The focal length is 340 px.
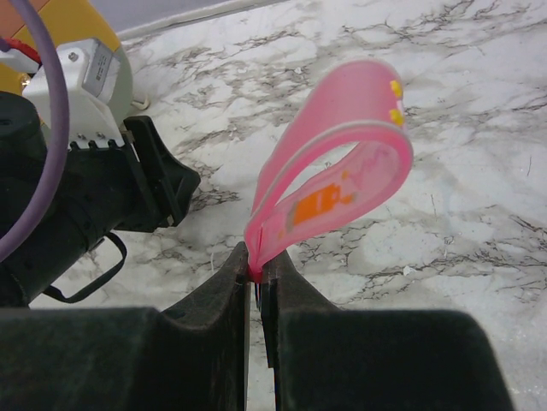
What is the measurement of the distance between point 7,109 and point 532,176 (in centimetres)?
37.0

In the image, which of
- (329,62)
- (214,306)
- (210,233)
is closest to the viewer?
(214,306)

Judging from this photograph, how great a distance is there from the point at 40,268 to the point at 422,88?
0.372 meters

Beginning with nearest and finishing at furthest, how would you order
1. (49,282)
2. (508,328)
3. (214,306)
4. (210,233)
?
(214,306) → (49,282) → (508,328) → (210,233)

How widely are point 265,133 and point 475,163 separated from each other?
224 mm

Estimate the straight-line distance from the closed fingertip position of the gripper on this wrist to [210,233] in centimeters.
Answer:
23.3

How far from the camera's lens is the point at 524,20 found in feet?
1.121

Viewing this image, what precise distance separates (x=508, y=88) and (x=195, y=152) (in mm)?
349

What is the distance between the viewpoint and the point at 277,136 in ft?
1.297

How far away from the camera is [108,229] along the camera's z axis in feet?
0.845

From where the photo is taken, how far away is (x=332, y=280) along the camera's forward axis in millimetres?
304

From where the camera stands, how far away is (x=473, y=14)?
367 mm

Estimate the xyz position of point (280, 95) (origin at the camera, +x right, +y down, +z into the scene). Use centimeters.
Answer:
(0.7, -14.0, 42.2)

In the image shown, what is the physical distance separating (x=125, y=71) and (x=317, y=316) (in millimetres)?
500

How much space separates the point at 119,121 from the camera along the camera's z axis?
479 mm

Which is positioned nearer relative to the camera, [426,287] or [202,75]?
[426,287]

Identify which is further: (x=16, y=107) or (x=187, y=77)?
(x=187, y=77)

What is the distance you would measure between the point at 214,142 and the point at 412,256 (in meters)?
0.270

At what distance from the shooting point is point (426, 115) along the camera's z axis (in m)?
0.338

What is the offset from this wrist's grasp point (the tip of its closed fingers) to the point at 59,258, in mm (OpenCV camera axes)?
(-134, 15, 67)

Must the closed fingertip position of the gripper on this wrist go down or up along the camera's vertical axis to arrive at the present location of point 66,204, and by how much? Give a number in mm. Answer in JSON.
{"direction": "up", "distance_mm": 20}

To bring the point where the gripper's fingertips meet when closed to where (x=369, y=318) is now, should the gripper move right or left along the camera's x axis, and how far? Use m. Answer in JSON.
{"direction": "right", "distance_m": 0.016}

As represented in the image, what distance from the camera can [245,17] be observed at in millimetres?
517

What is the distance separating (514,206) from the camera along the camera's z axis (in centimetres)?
27.5

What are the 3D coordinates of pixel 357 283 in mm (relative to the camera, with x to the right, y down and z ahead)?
(72, 67, 295)

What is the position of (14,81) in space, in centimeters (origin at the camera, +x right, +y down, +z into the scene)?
(-29.0, -13.9, 37.1)

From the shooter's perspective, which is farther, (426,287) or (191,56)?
(191,56)
